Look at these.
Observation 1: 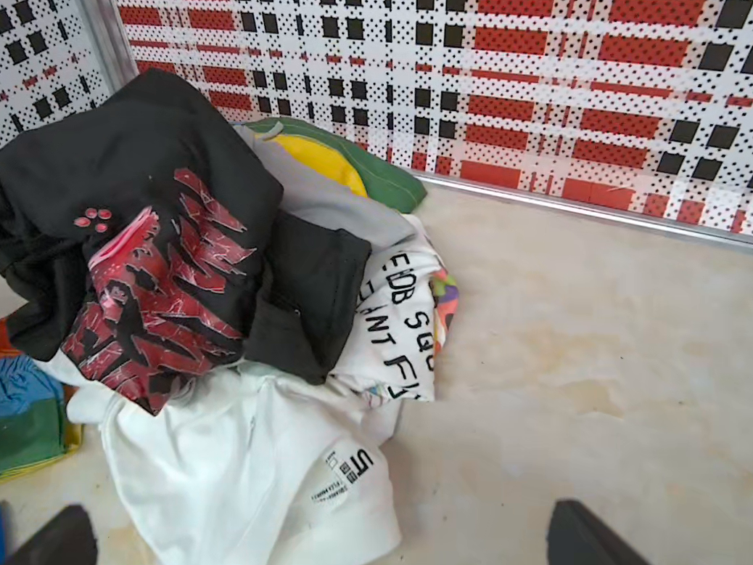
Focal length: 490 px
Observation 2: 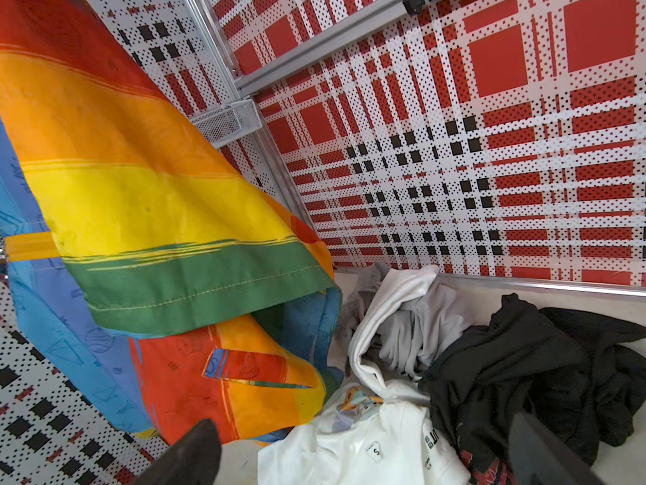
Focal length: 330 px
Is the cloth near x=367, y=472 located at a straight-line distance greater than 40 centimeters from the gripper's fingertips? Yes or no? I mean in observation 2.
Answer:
no
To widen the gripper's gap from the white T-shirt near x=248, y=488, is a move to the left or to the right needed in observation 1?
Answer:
right
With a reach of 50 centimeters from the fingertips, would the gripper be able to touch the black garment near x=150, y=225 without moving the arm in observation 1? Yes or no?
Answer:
yes
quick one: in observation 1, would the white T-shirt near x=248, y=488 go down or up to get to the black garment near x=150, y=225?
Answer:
up
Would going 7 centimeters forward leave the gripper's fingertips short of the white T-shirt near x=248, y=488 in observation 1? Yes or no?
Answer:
yes
